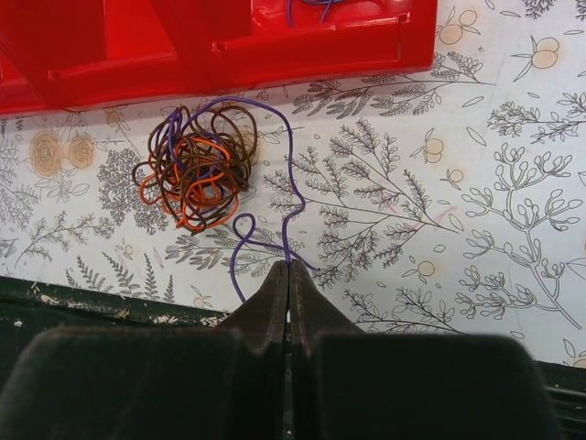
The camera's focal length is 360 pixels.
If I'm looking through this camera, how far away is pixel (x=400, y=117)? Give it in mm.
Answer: 205 millimeters
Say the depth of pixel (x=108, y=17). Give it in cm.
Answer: 26.5 centimeters
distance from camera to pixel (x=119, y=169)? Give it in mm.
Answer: 278 millimeters
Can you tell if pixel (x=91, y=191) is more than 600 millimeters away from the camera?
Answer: No
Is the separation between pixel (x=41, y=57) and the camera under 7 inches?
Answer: No
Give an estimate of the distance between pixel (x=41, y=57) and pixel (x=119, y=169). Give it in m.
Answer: 0.086 meters
